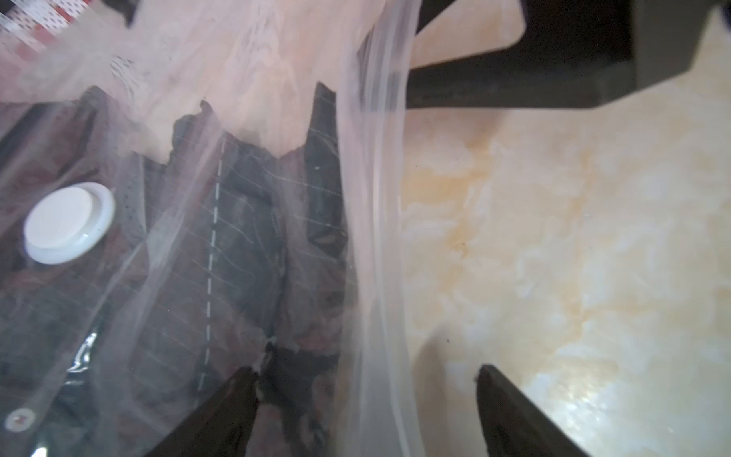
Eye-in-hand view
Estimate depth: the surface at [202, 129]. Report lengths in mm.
191 millimeters
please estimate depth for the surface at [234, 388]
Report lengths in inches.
3.1 inches
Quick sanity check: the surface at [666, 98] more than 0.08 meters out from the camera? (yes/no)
yes
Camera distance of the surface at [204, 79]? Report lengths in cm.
21.9 centimeters
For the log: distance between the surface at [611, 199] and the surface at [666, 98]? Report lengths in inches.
2.3 inches
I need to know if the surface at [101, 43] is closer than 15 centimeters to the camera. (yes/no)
no
